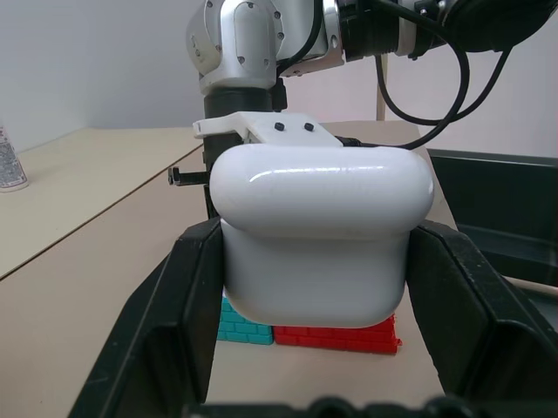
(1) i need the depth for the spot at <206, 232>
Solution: 9 cm
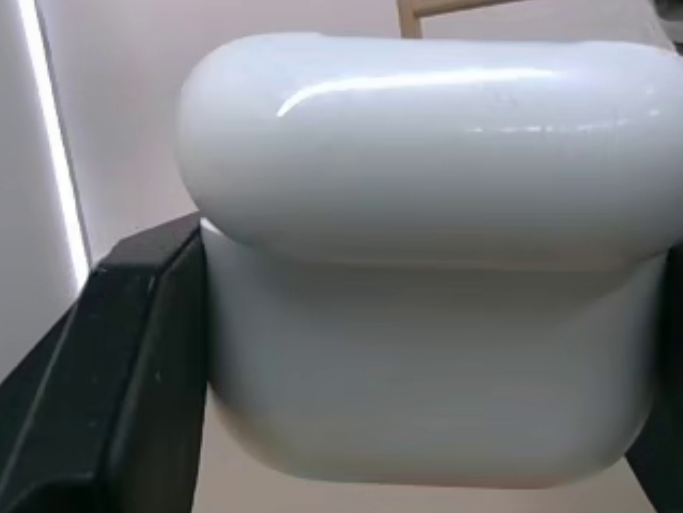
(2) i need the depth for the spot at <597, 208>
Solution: 7 cm
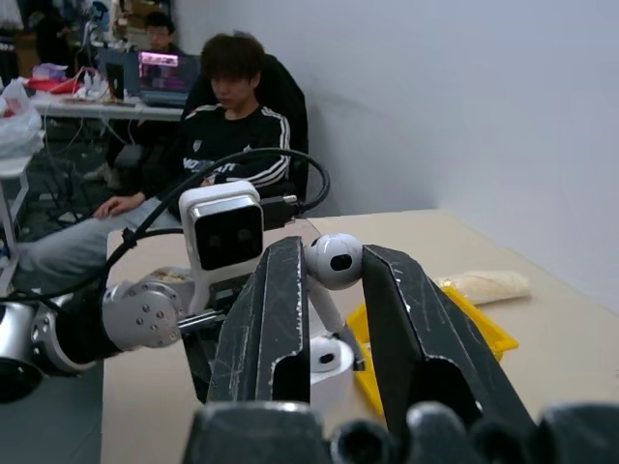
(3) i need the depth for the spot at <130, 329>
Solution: 29 cm
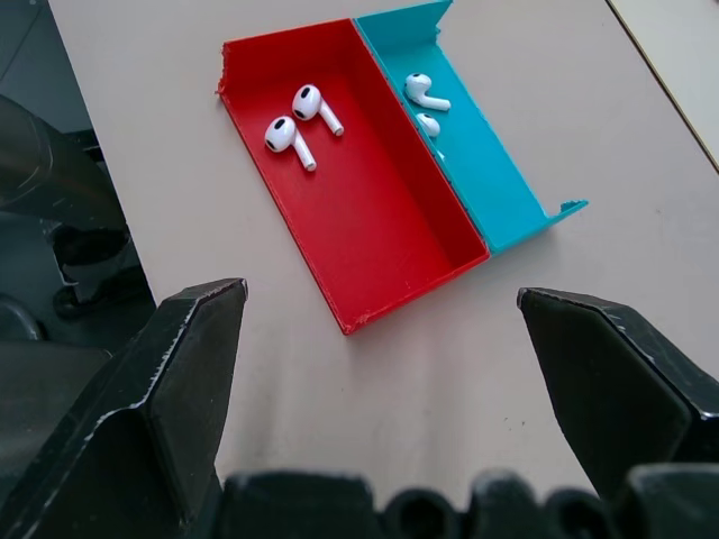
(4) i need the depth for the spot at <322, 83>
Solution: 25 cm
